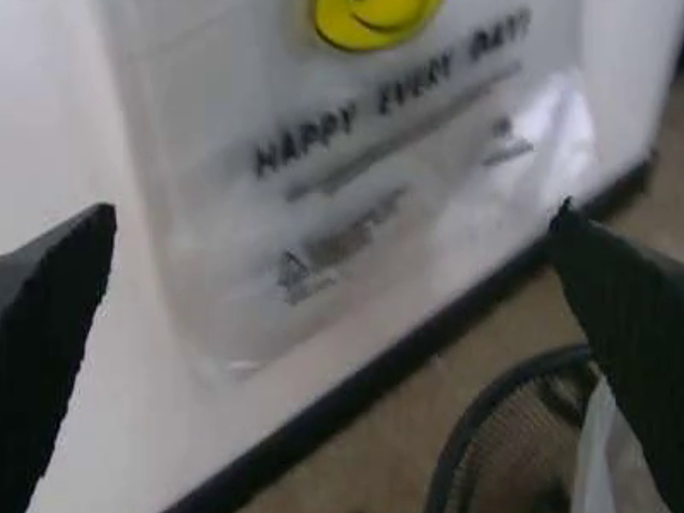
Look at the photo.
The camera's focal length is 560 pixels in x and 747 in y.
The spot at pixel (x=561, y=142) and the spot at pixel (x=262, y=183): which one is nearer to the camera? spot at pixel (x=262, y=183)
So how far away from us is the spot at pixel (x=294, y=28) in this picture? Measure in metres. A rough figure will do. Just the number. 0.34
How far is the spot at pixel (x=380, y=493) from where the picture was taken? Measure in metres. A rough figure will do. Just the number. 0.56
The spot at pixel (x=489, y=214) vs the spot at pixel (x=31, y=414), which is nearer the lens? spot at pixel (x=31, y=414)
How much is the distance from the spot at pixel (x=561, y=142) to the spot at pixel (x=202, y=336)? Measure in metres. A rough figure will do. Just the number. 0.30
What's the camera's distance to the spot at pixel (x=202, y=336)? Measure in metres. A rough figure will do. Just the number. 0.39
